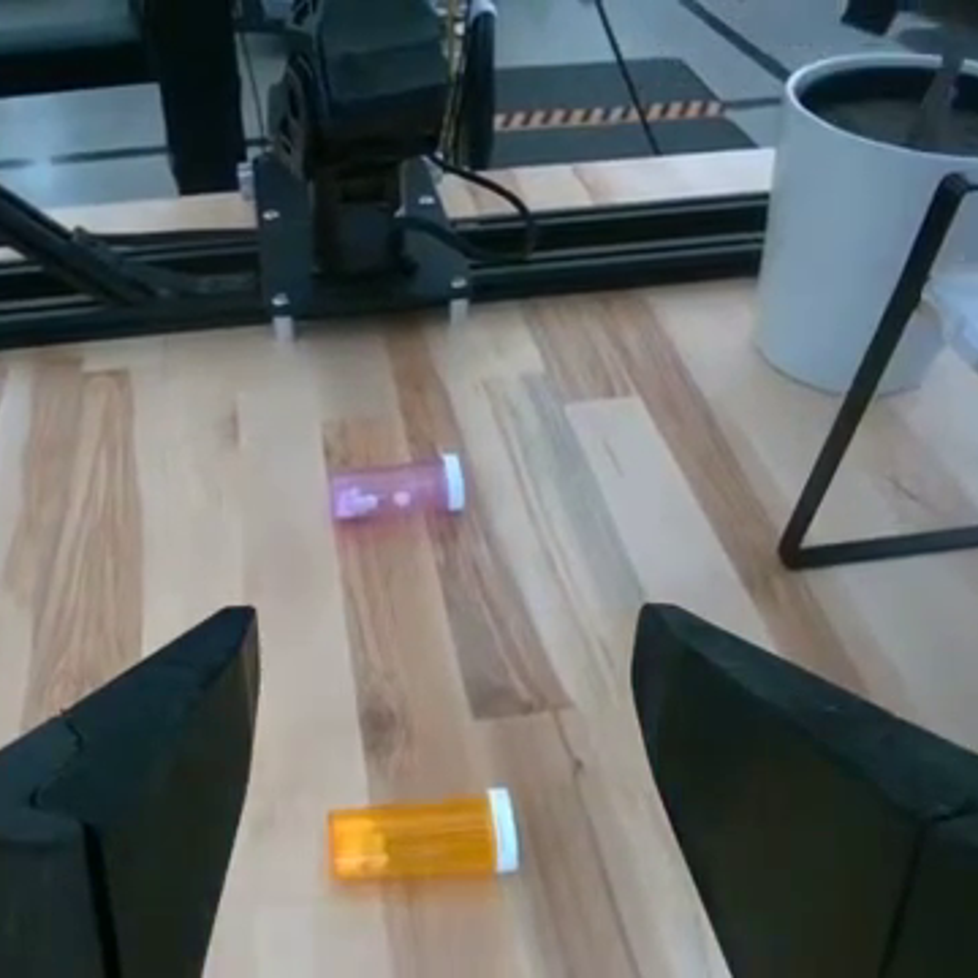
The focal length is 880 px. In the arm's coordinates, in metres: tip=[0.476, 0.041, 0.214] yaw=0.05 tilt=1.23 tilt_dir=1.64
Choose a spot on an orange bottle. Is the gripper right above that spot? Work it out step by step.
Orange bottle: pixel (425, 838)
Going straight down, the gripper lands: below the image
Gap right in the image ≈ -0.004 m
Gap up in the image ≈ 0.076 m
Image right, in the arm's axes = (cos(yaw), sin(yaw)) = (cos(0.05), sin(0.05)) = (0.999, 0.050)
Image up, in the arm's axes = (-sin(yaw), cos(yaw)) = (-0.050, 0.999)
Move = gap right * image right + gap up * image up = -0.004 * (0.999, 0.050) + 0.076 * (-0.050, 0.999) = (-0.008, 0.076) m
Target = tip + move = (0.476, 0.041) + (-0.008, 0.076) = (0.468, 0.117) m
Length of the move = sqrt((-0.008)^2 + 0.076^2) = 0.076 m
Lined up (within 0.02 m)? 0.076 >= 0.02, so no
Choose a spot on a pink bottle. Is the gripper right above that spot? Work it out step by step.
Pink bottle: pixel (400, 493)
Going straight down, the gripper lands: below the image
Gap right in the image ≈ -0.008 m
Gap up in the image ≈ 0.245 m
Image right, in the arm's axes = (cos(yaw), sin(yaw)) = (cos(0.05), sin(0.05)) = (0.999, 0.050)
Image up, in the arm's axes = (-sin(yaw), cos(yaw)) = (-0.050, 0.999)
Move = gap right * image right + gap up * image up = -0.008 * (0.999, 0.050) + 0.245 * (-0.050, 0.999) = (-0.020, 0.244) m
Target = tip + move = (0.476, 0.041) + (-0.020, 0.244) = (0.456, 0.285) m
Length of the move = sqrt((-0.020)^2 + 0.244^2) = 0.245 m
Lined up (within 0.02 m)? 0.245 >= 0.02, so no
